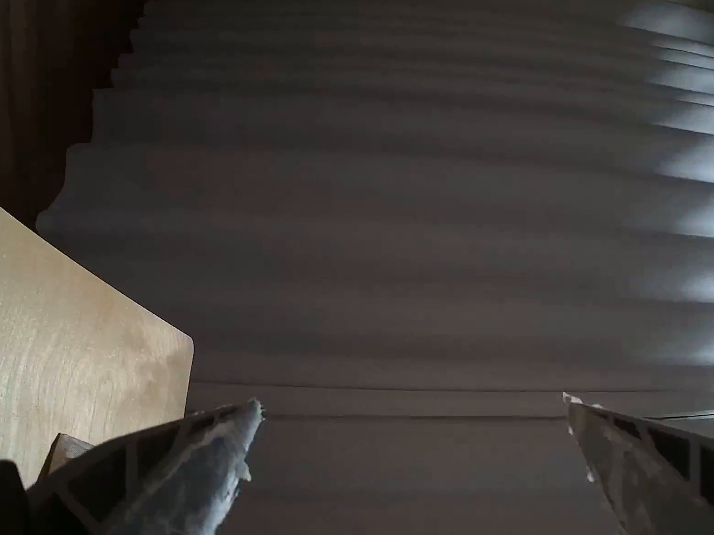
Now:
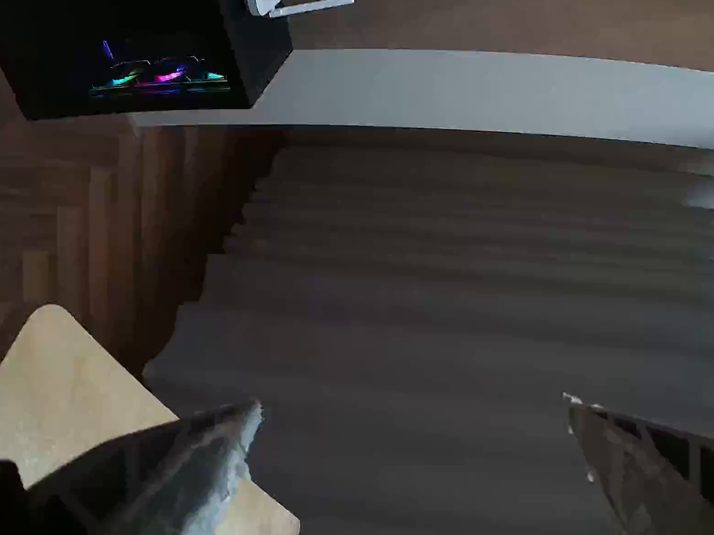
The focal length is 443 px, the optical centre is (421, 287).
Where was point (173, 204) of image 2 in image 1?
[46, 34]
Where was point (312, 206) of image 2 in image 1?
[208, 26]
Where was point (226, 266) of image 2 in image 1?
[114, 101]
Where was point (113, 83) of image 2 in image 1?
out of view
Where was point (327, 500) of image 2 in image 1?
[248, 334]
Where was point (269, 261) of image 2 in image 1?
[161, 90]
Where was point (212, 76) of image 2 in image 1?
out of view
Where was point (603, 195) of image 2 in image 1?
[540, 9]
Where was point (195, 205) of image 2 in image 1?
[72, 34]
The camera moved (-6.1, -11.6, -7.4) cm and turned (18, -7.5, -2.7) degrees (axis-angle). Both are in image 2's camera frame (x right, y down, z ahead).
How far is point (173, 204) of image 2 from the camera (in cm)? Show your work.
Same point in image 1: (46, 34)
Lens distortion: too large to triangulate
Depth by eye: about 143.5 cm
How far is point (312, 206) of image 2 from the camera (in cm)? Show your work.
Same point in image 1: (208, 26)
Lens distortion: too large to triangulate
Depth by eye: about 191.0 cm
